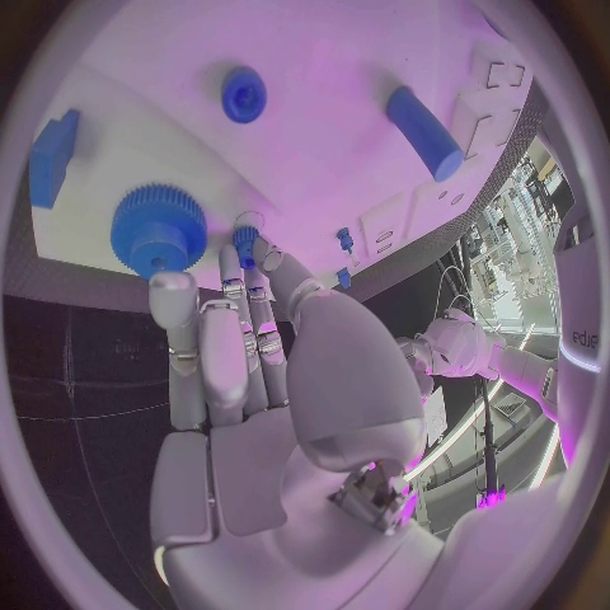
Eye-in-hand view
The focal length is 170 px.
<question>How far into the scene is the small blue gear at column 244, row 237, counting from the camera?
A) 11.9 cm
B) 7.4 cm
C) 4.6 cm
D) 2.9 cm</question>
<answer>A</answer>
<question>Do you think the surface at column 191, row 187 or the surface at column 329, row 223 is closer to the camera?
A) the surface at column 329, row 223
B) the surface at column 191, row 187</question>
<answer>B</answer>
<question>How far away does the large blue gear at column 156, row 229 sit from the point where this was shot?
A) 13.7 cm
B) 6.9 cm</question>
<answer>B</answer>
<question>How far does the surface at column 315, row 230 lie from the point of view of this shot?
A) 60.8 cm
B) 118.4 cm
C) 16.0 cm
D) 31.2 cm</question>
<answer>C</answer>
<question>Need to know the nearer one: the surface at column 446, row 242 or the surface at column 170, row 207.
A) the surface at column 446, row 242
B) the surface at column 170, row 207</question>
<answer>B</answer>
